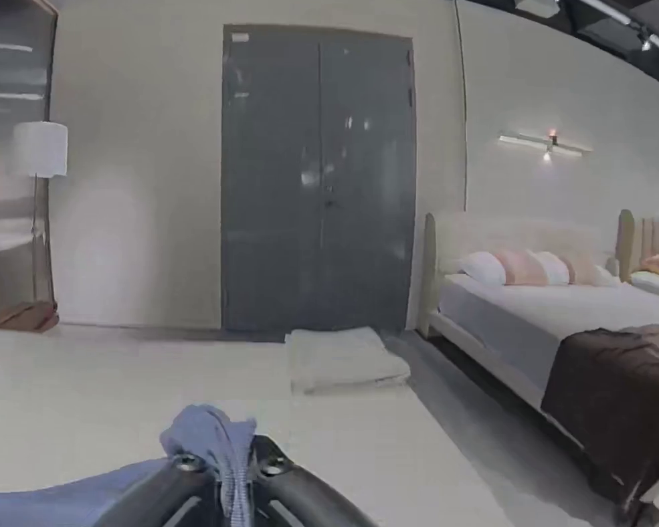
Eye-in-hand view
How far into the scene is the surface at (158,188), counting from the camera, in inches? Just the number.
97.9
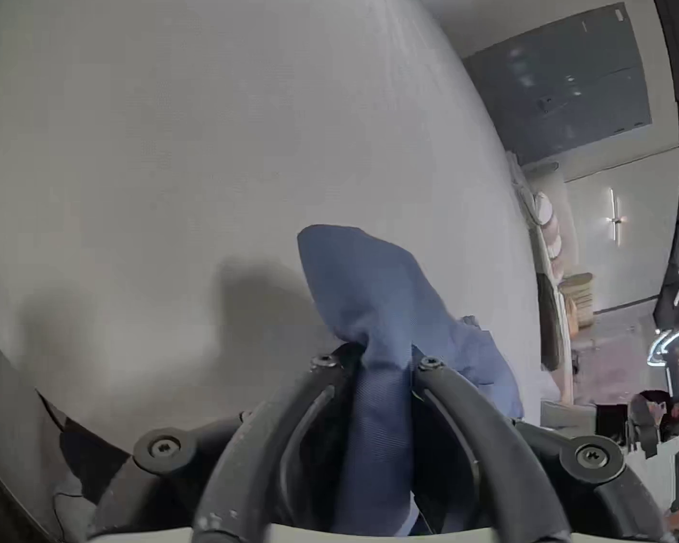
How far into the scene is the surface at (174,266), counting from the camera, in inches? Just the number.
4.8
